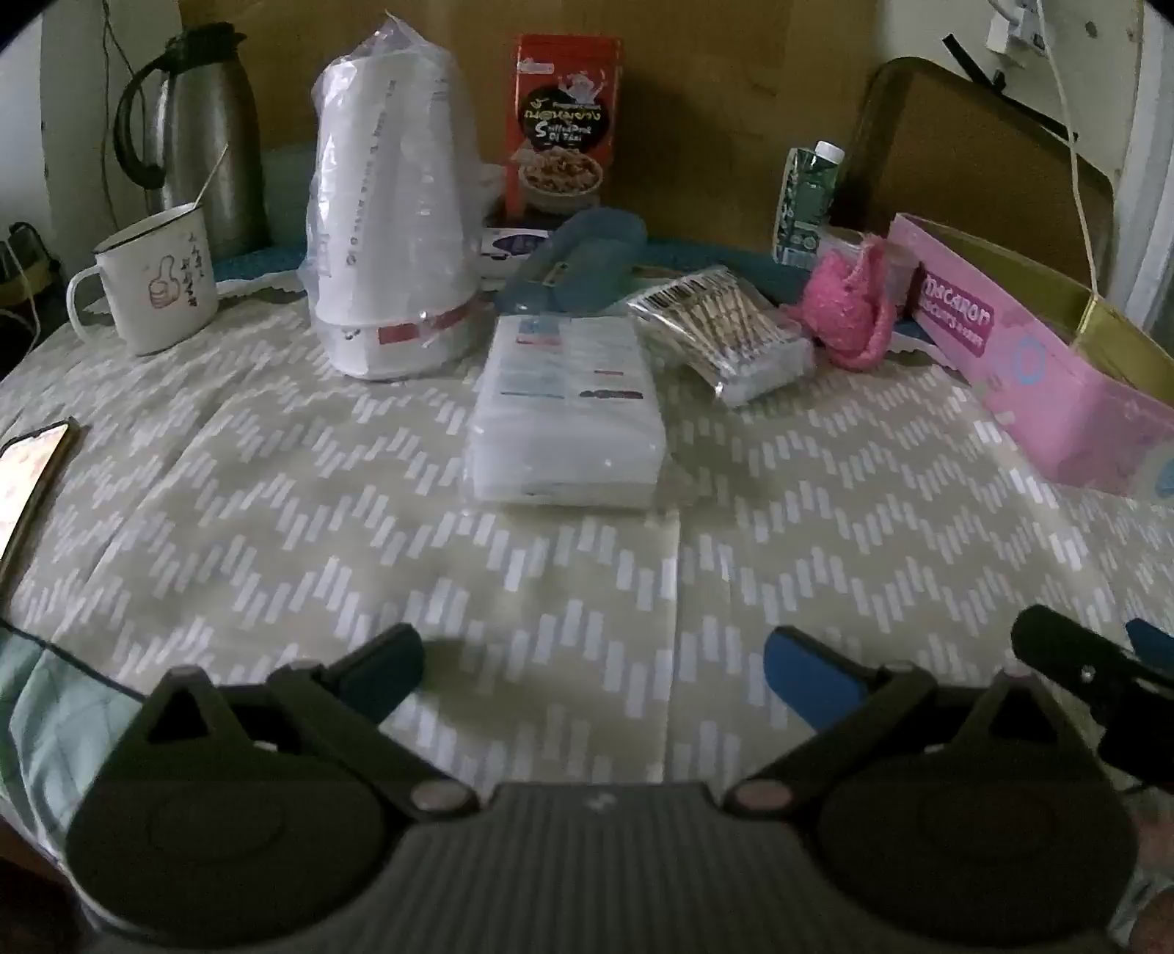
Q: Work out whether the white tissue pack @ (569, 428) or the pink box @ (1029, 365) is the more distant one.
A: The pink box
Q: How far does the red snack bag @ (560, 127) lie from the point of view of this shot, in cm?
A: 34.9 cm
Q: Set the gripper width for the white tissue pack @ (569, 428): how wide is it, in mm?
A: 61 mm
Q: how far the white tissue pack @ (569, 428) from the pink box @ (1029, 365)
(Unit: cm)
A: 26.0 cm
